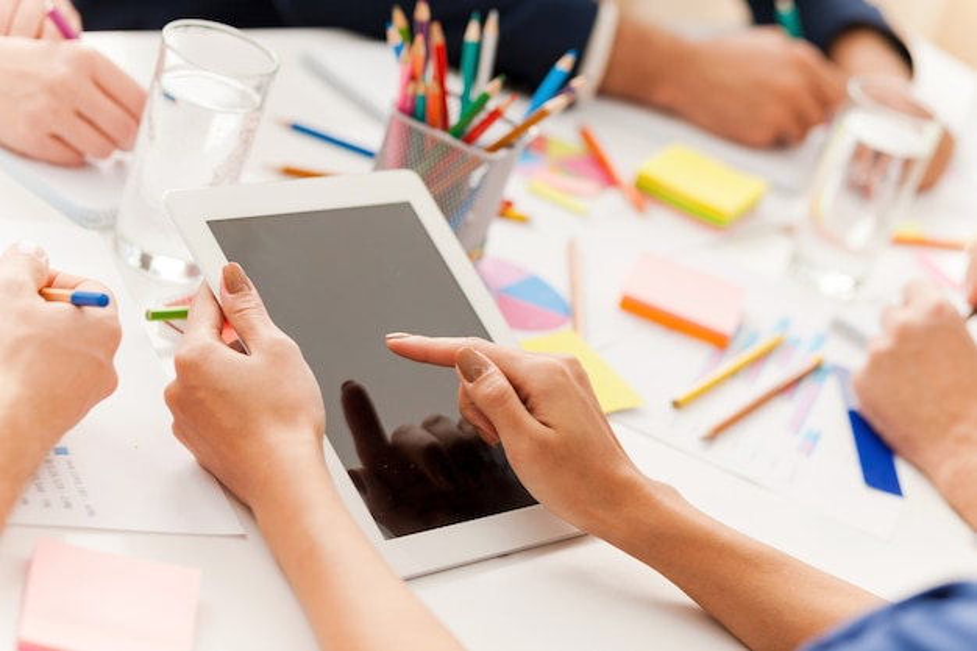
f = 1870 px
### What depth would a depth sensor at the camera report for pixel [795, 348]?
Options: 71 centimetres | 118 centimetres
118 centimetres

### Determine the distance from the metal mesh pencil holder at [451, 174] to the yellow sticky note at [699, 184].
Options: 29 centimetres | 63 centimetres
29 centimetres

### What distance separates the colored pencil at [765, 397] from the digital tablet at [365, 386]?
Options: 50 centimetres | 28 centimetres
28 centimetres

### Check whether the digital tablet lies at a greater depth than the colored pencil at [765, 397].
Options: No | Yes
No

### How much farther into the scene does the yellow sticky note at [699, 184] lie than the glass of water at [191, 136]?
Options: 29 centimetres | 45 centimetres
29 centimetres

### Report the depth value at pixel [948, 89].
Options: 77 centimetres | 113 centimetres | 243 centimetres | 166 centimetres
166 centimetres

### Estimate the true distance between pixel [795, 348] and the glass of water at [191, 136].
Options: 28 centimetres | 40 centimetres | 19 centimetres
40 centimetres

### Estimate how far from the lens the metal mesh pencil holder is.
Options: 40 centimetres | 181 centimetres | 109 centimetres | 66 centimetres
109 centimetres

